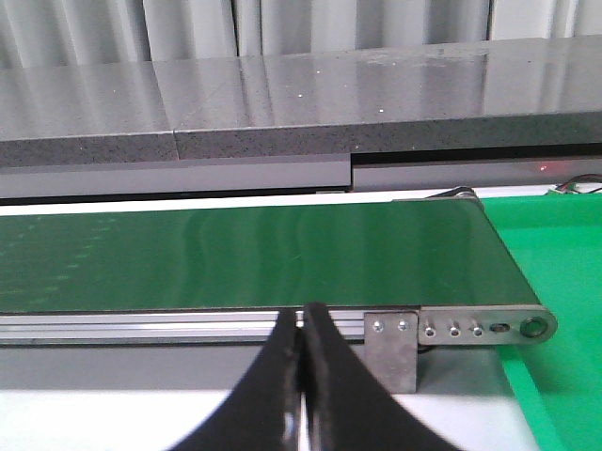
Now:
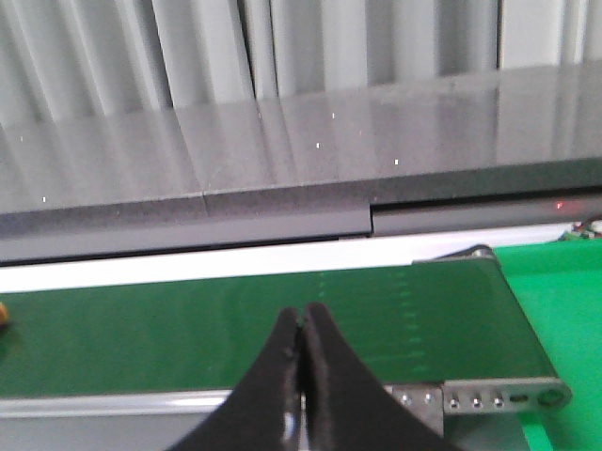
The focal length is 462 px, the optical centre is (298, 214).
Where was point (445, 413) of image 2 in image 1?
[419, 343]
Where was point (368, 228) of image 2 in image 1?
[347, 182]
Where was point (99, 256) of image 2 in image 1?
[60, 197]
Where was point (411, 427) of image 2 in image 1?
on the gripper
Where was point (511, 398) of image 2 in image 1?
[491, 328]
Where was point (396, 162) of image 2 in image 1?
[381, 110]
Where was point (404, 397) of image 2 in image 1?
[377, 324]
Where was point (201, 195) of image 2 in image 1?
[172, 133]
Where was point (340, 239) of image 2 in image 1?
[318, 192]
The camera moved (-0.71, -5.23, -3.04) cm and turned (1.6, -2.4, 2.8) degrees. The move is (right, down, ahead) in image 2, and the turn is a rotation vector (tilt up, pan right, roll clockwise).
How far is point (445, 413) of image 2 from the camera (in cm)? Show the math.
Same point in image 1: (419, 343)
Lens distortion: small
Without the rotation = (419, 343) rotated by (-1.6, 2.4, -2.8) degrees = (448, 352)
Disparity in y = 352 − 413 = -61 px
Pixels from centre = 352 − 214 = 138 px
Depth = (focal length × move down − pixels from centre × move ahead) / disparity = (462 × (-5.23) − 138 × (-3.04)) / (-61) = (-2416.26 − (-419.52)) / (-61) = -1996.74 / (-61) = 32.7 cm
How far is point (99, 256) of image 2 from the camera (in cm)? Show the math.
Same point in image 1: (60, 197)
Lens distortion: small
Without the rotation = (60, 197) rotated by (-1.6, 2.4, -2.8) degrees = (84, 221)
Disparity in y = 221 − 256 = -35 px
Pixels from centre = 221 − 214 = 7 px
Depth = (focal length × move down − pixels from centre × move ahead) / disparity = (462 × (-5.23) − 7 × (-3.04)) / (-35) = (-2416.26 − (-21.28)) / (-35) = -2394.98 / (-35) = 68.4 cm
